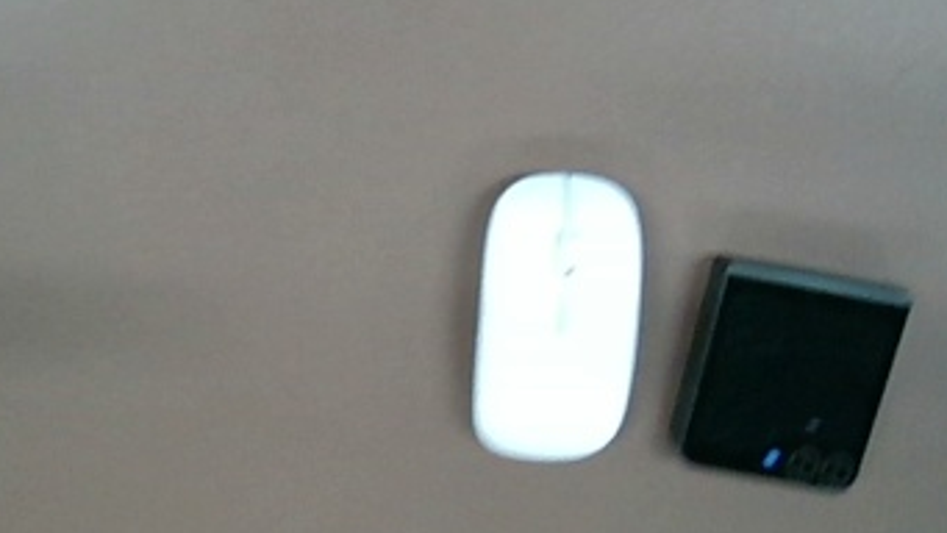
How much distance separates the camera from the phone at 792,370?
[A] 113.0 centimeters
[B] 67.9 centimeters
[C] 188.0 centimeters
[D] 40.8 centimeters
D
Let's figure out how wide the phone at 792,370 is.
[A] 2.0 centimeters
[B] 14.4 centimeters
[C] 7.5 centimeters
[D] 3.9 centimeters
C
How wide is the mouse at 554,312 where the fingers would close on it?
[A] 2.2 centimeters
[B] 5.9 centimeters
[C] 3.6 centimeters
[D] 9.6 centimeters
B
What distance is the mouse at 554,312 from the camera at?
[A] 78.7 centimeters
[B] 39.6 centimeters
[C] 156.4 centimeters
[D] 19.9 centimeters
B
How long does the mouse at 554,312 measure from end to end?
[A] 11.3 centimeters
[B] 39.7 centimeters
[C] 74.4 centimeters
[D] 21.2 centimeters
A
